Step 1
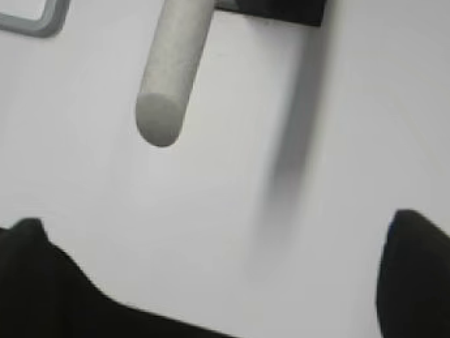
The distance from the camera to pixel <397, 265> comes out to 11.2 centimeters.
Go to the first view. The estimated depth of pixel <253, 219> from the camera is 37.2 centimeters.
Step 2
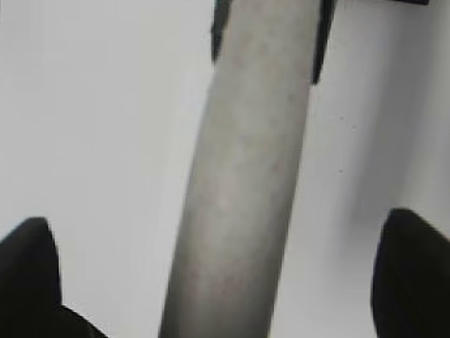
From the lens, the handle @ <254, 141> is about 9.3 centimeters away.
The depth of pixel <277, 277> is 10.6 centimeters.
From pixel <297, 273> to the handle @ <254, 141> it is 18.6 centimeters.
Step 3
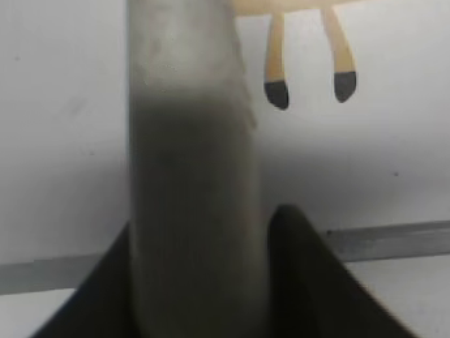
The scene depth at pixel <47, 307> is 18.0 centimeters.
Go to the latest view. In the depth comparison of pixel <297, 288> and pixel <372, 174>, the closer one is pixel <297, 288>.
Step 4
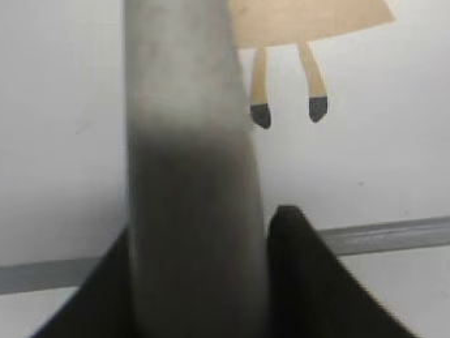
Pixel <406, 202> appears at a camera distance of 18.3 centimeters.
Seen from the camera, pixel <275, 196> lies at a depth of 18.5 centimeters.
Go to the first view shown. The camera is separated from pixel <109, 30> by 39.6 centimeters.
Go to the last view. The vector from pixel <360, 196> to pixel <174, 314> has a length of 10.8 centimeters.
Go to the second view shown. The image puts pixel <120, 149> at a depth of 26.3 centimeters.
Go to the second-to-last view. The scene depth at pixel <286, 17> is 14.8 centimeters.
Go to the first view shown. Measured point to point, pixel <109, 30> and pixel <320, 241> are 18.2 centimeters apart.
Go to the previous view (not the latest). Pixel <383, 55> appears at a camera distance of 14.6 centimeters.
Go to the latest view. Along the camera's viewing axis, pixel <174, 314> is 8.6 centimeters out.
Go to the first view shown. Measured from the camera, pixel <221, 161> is 37.8 centimeters away.
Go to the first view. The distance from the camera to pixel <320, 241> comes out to 36.5 centimeters.
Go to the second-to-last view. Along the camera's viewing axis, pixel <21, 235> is 16.9 centimeters out.
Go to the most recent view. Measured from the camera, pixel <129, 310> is 8.7 centimeters away.
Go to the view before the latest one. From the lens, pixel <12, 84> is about 16.1 centimeters away.
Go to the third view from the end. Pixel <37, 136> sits 26.8 centimeters from the camera.
